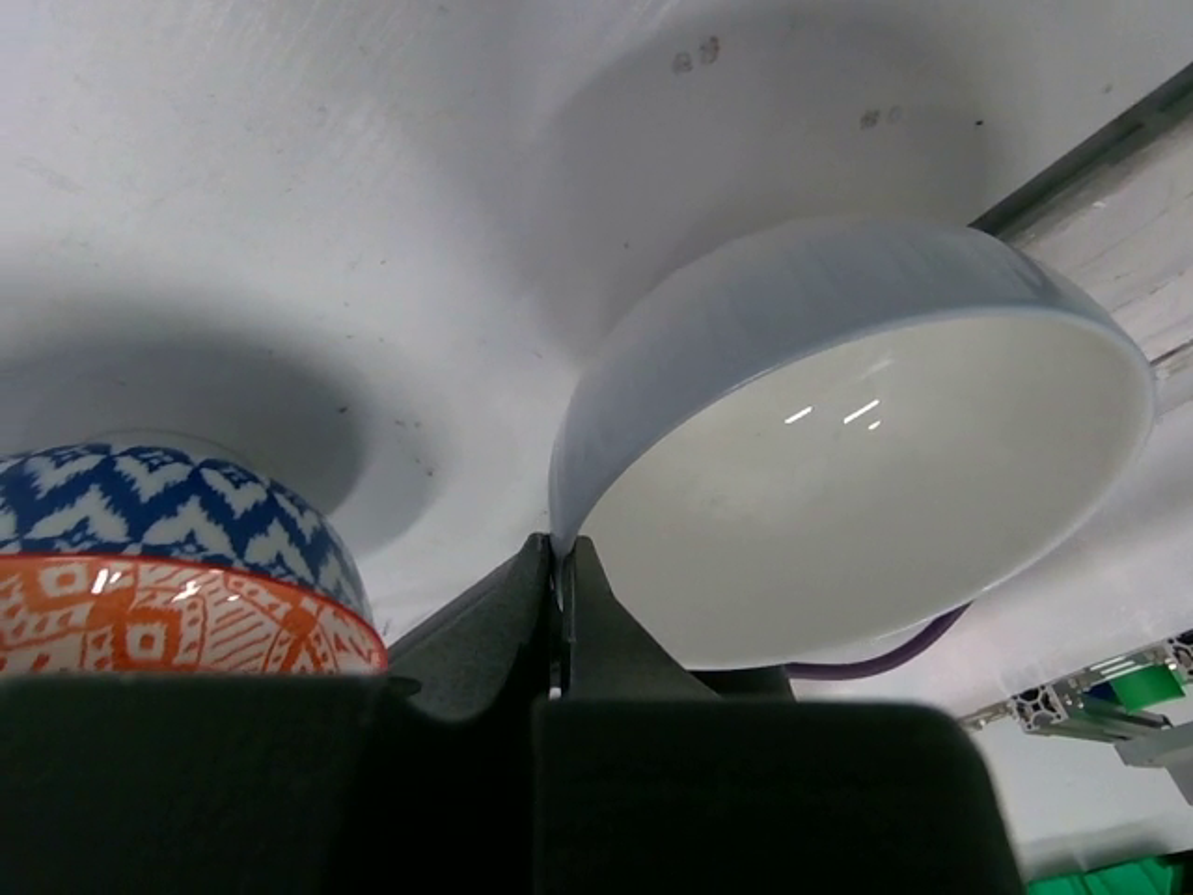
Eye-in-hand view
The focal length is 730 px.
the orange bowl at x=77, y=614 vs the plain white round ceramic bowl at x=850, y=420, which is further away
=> the plain white round ceramic bowl
